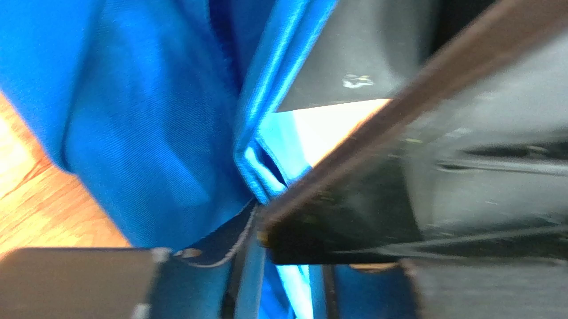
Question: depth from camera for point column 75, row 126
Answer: Approx. 9 centimetres

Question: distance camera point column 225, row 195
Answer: Approx. 13 centimetres

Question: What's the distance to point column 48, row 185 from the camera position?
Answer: Approx. 9 centimetres

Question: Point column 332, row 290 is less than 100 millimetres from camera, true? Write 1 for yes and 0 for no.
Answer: 1

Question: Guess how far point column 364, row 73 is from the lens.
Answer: Approx. 12 centimetres

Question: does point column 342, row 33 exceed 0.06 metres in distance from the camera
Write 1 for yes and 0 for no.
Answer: 1

